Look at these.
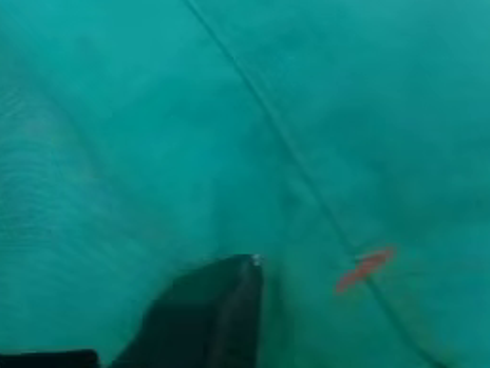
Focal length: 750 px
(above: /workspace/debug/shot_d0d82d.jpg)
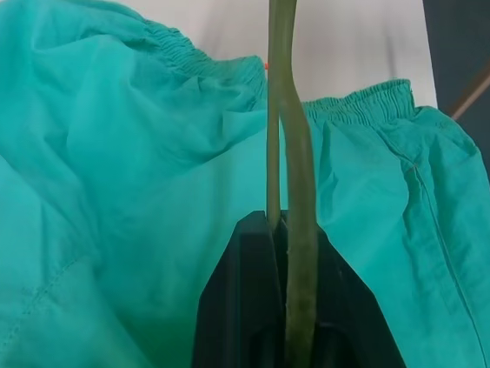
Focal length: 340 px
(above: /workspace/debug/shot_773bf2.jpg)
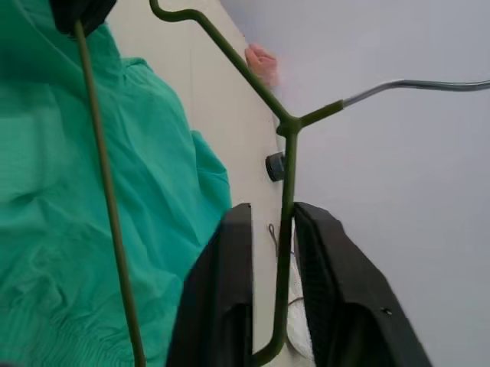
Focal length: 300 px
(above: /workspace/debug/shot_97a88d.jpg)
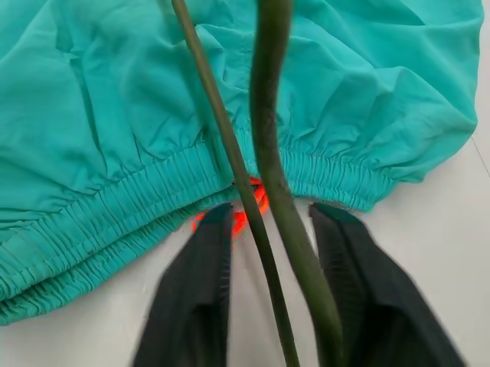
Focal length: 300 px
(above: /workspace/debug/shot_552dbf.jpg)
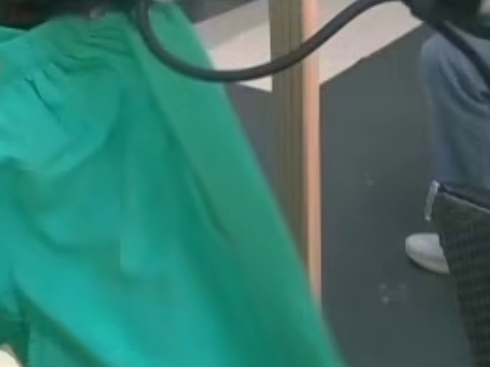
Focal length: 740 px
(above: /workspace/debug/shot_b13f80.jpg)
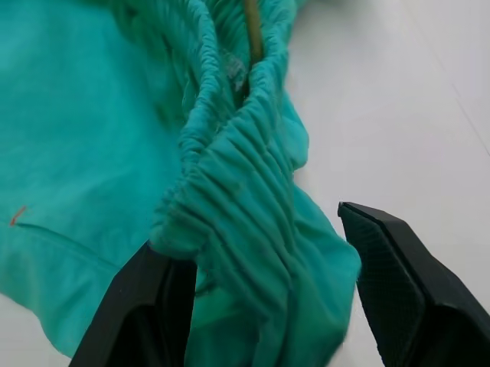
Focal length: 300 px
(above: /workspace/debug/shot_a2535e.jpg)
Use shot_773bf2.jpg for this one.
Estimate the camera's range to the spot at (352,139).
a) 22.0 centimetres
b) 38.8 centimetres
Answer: a
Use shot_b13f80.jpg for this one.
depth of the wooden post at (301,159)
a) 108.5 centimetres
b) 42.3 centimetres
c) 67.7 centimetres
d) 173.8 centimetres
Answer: c
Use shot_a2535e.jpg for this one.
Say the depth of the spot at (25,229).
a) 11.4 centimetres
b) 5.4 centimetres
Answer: a
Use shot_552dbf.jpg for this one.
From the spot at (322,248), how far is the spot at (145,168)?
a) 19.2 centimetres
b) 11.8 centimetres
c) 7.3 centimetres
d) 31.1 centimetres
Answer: c
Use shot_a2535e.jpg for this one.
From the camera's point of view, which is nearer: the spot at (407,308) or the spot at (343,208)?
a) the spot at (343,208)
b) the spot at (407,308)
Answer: b
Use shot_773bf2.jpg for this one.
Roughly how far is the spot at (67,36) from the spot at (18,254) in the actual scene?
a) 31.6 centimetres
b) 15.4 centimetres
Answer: b
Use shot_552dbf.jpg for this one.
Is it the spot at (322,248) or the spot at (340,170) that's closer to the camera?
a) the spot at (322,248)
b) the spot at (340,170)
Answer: a
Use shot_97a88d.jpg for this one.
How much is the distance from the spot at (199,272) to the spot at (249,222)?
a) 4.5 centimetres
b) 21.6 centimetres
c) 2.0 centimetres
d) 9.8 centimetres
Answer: c
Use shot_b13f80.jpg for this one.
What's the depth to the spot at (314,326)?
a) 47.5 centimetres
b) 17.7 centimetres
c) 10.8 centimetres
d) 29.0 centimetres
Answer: a
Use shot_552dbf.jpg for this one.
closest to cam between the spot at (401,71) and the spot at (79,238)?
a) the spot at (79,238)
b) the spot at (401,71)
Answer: a
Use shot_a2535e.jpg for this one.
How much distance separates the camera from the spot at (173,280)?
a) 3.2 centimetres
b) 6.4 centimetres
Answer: b
